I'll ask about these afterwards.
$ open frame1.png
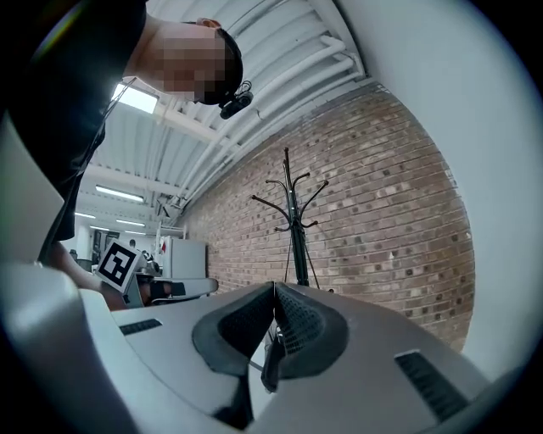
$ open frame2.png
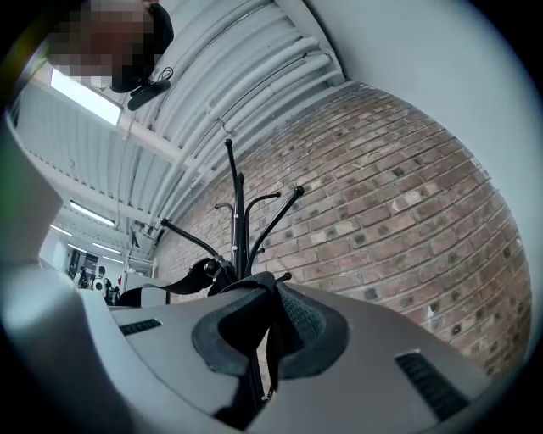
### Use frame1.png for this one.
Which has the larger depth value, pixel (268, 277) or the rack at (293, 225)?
pixel (268, 277)

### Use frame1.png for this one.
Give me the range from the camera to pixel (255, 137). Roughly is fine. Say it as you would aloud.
four feet

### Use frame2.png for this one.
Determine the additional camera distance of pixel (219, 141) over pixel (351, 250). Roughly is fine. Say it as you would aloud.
two feet

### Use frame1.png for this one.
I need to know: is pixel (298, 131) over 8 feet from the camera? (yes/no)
no

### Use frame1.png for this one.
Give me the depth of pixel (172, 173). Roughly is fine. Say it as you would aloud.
seven feet

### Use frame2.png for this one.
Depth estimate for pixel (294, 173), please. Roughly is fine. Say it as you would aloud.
two feet

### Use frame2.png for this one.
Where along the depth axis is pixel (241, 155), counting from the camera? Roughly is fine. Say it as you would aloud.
four feet

